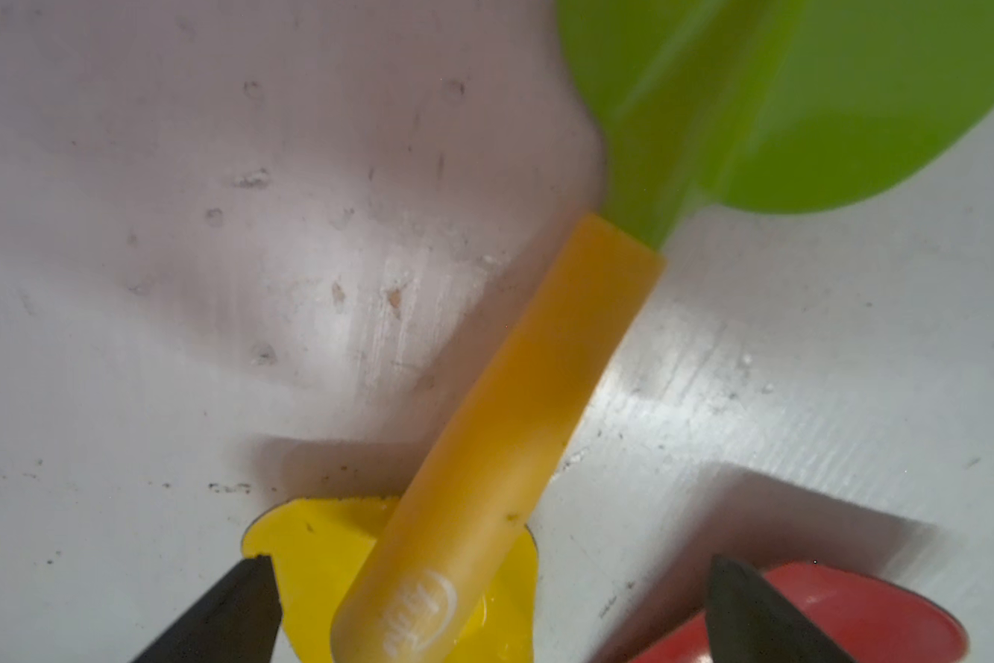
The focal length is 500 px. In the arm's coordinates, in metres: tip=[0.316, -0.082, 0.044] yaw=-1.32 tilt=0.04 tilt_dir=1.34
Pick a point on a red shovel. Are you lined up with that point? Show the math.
Red shovel: at (904, 638)
Going straight down, the gripper lands at: (487, 566)
Offset right in the picture ≈ 0.103 m
Offset up in the picture ≈ -0.037 m
Picture right, in the arm's axes = (cos(yaw), sin(yaw)) = (cos(-1.32), sin(-1.32)) = (0.248, -0.969)
Picture up, in the arm's axes = (-sin(yaw), cos(yaw)) = (0.969, 0.248)
Move = offset right × picture right + offset up × picture up = 0.103 × (0.248, -0.969) + (-0.037) × (0.969, 0.248) = (-0.010, -0.109) m
Goal = tip + move = (0.316, -0.082) + (-0.010, -0.109) = (0.306, -0.191) m
Length of the move = √((-0.010)² + (-0.109)²) = 0.109 m
Lined up (within 0.02 m)? 0.109 ≥ 0.02, so no
